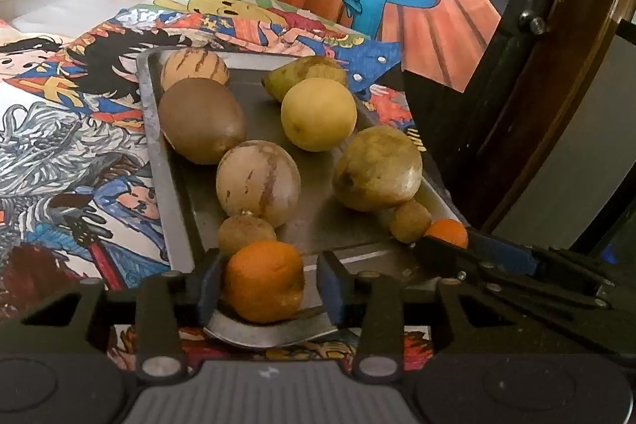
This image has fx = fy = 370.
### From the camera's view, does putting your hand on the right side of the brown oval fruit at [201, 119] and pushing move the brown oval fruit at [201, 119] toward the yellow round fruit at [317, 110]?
no

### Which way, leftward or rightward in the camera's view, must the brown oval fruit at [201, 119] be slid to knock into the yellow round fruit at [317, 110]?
rightward

